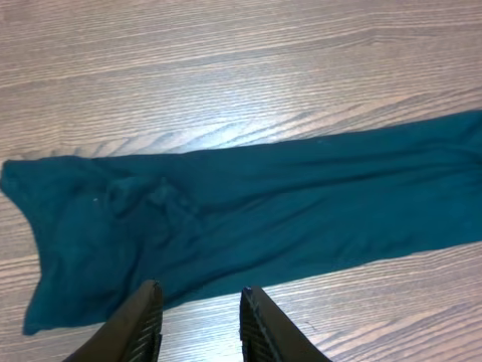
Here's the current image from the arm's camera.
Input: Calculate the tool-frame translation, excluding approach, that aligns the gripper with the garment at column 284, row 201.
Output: Go 4.0 in right and 5.3 in down.
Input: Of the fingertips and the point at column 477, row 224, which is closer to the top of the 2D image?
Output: The point at column 477, row 224 is closer to the top edge than the fingertips.
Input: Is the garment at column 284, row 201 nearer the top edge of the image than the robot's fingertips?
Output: Yes.
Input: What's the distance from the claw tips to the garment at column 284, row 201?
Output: I estimate 13.3 in.
